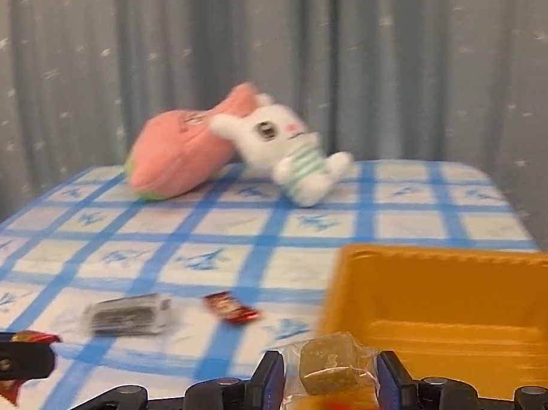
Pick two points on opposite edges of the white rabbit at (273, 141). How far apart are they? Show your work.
True span ≈ 15.3 cm
Edges: (242, 117), (332, 186)
Apparent span = sqrt((332 - 242)^2 + (186 - 117)^2) = 113 px
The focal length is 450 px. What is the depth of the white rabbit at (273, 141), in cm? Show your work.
Depth = focal length * true span / apparent span = 450 * 15.3 / 113 = 60.9 cm
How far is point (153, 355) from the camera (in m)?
0.355
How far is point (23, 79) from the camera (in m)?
0.793
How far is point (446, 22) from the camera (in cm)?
72.7
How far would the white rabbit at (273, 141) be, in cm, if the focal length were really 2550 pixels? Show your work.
Depth = focal length * true span / apparent span = 2550 * 15.3 / 113 = 345.3 cm
